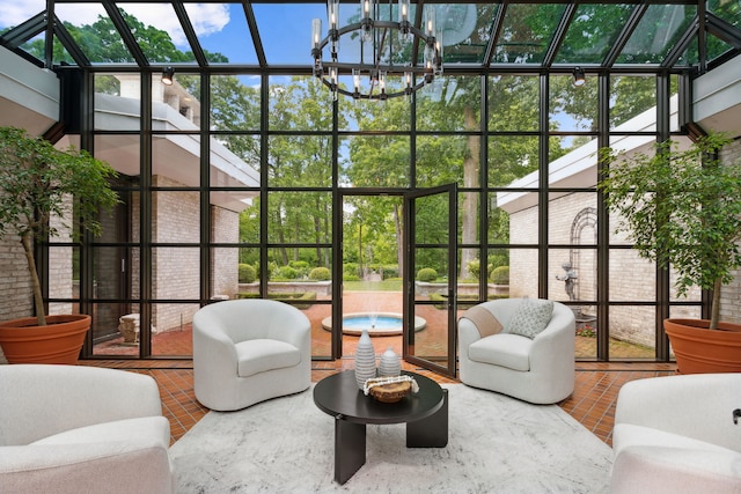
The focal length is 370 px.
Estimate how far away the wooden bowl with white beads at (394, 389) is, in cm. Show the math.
Edges: (363, 392), (419, 387)
Physical size ≈ 34.3 cm
Size in pixels = √((419 − 363)² + (392 − 387)²) = 56 px
Depth = focal length × physical size / size in pixels = 370 × 34.3 / 56 = 226.6 cm
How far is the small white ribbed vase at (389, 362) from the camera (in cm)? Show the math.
Edges: (389, 347), (389, 376)
Physical size ≈ 19.2 cm
Size in pixels = 376 − 347 = 29 px
Depth = focal length × physical size / size in pixels = 370 × 19.2 / 29 = 245.0 cm
